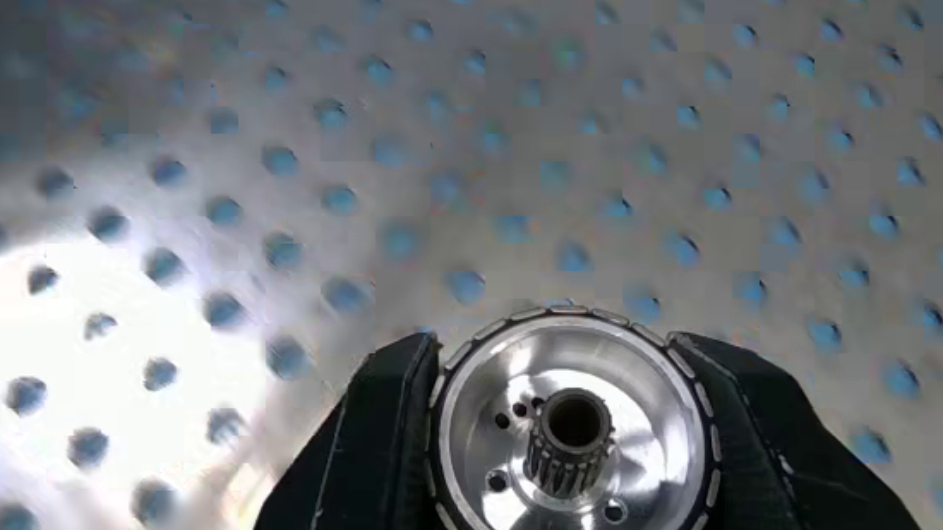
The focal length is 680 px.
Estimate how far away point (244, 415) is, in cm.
11.5
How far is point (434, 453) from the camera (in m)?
0.085
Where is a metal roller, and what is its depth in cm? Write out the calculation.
Position in the image: (570, 462)
Opposite edges: (431, 453), (712, 453)
Span in the image = 712 − 431 = 281 px
Physical span ≈ 3.4 cm
Depth = focal length × physical span ÷ span in the image = 680 × 3.4 ÷ 281 = 8.2 cm
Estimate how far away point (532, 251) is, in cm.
13.0
